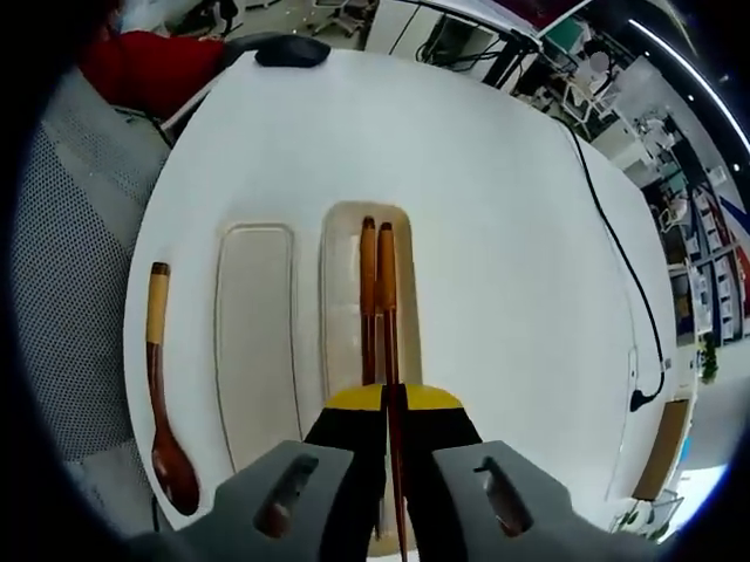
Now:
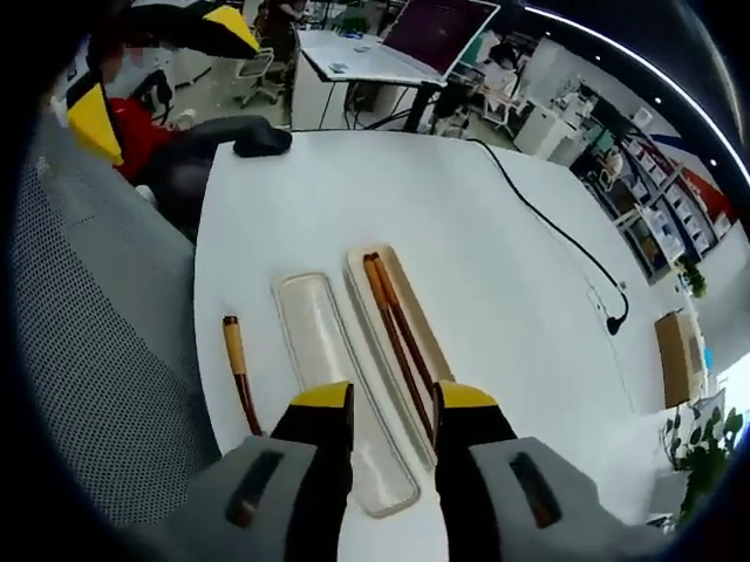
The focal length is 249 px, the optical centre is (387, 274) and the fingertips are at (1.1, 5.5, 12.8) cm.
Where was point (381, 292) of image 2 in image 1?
[374, 273]
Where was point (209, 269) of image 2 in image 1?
[166, 193]
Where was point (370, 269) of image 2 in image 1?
[369, 240]
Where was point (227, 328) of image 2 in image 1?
[154, 278]
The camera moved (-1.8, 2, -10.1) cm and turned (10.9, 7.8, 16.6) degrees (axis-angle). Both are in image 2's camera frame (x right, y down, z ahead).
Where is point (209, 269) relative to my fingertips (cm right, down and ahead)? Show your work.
In image 1: (166, 193)
Lens distortion: too large to triangulate
Estimated depth ≈ 21.5 cm
Right of the camera ≈ -19.0 cm
Down from the camera ≈ -0.5 cm
From the fingertips = (right, down, depth) − fingertips = (-19.0, -0.5, 21.5) − (1.1, 5.5, 12.8) = (-20.1, -6.0, 8.7) cm
Between the fingers? no
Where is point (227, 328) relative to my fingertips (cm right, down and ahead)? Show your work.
In image 1: (154, 278)
Lens distortion: too large to triangulate
Estimated depth ≈ 18.6 cm
Right of the camera ≈ -14.3 cm
Down from the camera ≈ 4.9 cm
From the fingertips = (right, down, depth) − fingertips = (-14.3, 4.9, 18.6) − (1.1, 5.5, 12.8) = (-15.4, -0.6, 5.8) cm
Between the fingers? no
